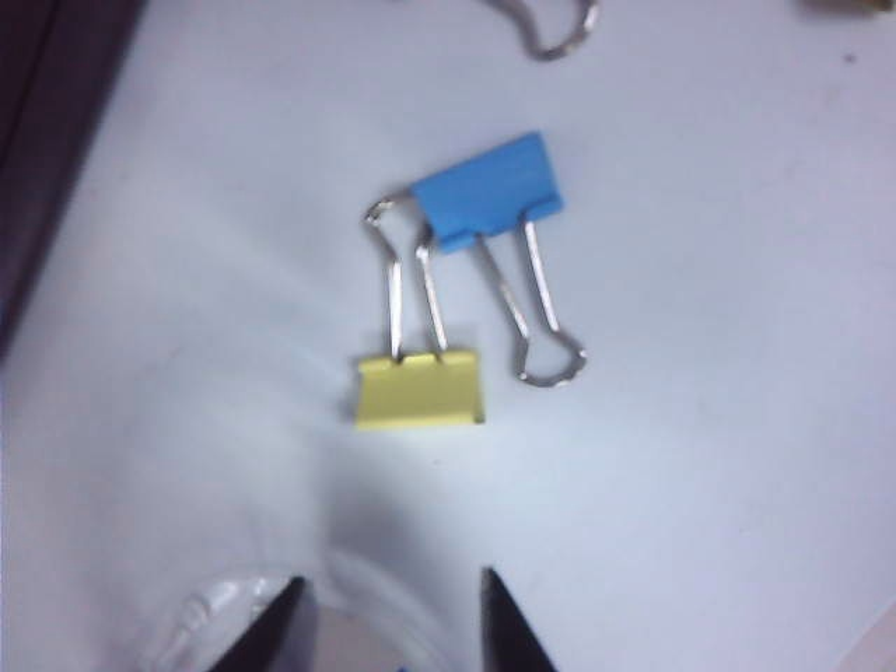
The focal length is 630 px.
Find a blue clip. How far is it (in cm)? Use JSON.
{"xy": [499, 189], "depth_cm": 11.9}
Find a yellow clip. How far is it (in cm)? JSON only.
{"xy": [422, 391], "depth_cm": 13.0}
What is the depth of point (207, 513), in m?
0.15
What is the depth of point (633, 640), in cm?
13.5
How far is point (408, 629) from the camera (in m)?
0.15
